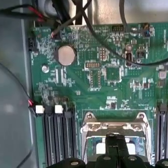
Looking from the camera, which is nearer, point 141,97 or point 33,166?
point 141,97

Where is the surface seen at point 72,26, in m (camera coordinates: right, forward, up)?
(-0.011, 0.208, 0.060)

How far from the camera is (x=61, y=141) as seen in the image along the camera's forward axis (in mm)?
225

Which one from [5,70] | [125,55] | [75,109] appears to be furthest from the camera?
[75,109]

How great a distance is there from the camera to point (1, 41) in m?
0.17

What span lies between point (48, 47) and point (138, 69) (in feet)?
0.32

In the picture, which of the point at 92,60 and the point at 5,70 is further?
the point at 92,60

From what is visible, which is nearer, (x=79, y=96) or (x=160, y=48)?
(x=160, y=48)

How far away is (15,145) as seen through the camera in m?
0.19

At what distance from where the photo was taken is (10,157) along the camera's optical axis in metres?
0.18

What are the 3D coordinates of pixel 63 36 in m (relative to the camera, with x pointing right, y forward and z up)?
(-0.021, 0.211, 0.050)

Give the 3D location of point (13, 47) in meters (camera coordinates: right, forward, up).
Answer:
(-0.065, 0.190, 0.034)

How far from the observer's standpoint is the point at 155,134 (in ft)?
0.68

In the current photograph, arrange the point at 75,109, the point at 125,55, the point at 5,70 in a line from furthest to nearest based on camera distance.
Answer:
the point at 75,109 → the point at 125,55 → the point at 5,70

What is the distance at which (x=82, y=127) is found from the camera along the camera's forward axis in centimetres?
21.8

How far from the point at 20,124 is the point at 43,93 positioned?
42mm

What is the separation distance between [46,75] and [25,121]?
5.3 cm

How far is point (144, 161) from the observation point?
11.3 centimetres

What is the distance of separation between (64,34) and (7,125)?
10.5 centimetres

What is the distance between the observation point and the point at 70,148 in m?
0.23

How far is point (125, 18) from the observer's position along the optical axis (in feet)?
0.69

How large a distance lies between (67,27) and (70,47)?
0.02m

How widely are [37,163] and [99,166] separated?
16.0 centimetres
